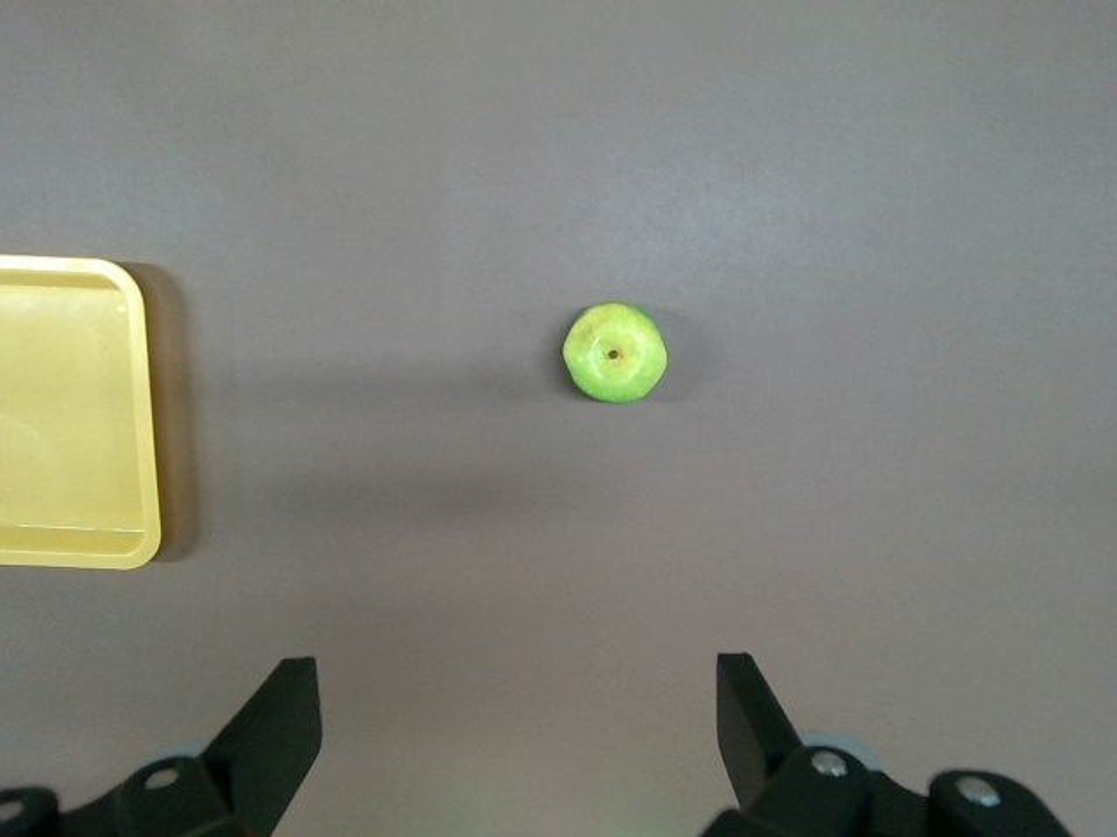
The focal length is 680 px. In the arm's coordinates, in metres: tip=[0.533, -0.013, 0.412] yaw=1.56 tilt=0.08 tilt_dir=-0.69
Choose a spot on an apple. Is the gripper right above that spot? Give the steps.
Apple: at (615, 353)
Where the gripper would land: (570, 405)
Offset right in the picture ≈ 0.035 m
Offset up in the picture ≈ 0.048 m
Picture right, in the arm's axes = (cos(yaw), sin(yaw)) = (cos(1.56), sin(1.56)) = (0.011, 1.000)
Picture up, in the arm's axes = (-sin(yaw), cos(yaw)) = (-1.000, 0.011)
Move = offset right · picture right + offset up · picture up = 0.035 · (0.011, 1.000) + 0.048 · (-1.000, 0.011) = (-0.048, 0.036) m
New position = tip + move = (0.533, -0.013) + (-0.048, 0.036) = (0.485, 0.023) m
Distance to move = √((-0.048)² + 0.036²) = 0.060 m
Lined up (within 0.02 m)? 0.060 ≥ 0.02, so no
